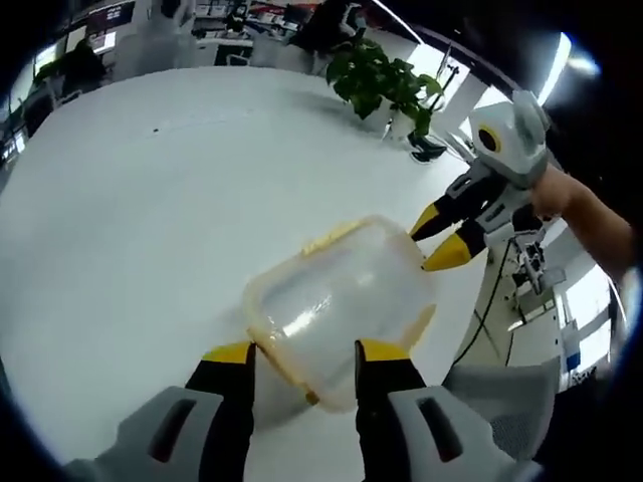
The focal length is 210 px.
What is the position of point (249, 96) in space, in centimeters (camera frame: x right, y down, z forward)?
(-17.4, -39.0, 44.9)

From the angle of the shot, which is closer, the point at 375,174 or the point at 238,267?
the point at 238,267

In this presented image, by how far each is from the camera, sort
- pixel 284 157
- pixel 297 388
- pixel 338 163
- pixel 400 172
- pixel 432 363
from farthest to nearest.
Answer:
pixel 400 172
pixel 338 163
pixel 284 157
pixel 432 363
pixel 297 388

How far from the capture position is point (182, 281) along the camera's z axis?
0.170m

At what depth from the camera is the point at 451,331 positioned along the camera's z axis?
254mm

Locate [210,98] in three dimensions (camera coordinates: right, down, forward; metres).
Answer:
(-0.256, -0.355, 0.387)

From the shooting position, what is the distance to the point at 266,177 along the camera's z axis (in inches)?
11.32

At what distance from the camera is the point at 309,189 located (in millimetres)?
307

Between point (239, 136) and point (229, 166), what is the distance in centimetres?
9.4

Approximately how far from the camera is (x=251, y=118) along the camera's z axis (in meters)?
0.377

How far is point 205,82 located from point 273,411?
76.8cm

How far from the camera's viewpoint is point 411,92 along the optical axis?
0.450m

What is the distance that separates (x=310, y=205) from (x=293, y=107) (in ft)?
1.208

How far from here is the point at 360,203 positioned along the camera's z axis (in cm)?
33.2

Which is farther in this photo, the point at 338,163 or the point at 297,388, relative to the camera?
the point at 338,163

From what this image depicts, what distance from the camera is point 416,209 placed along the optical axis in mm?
399

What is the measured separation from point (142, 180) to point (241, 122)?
0.768 ft

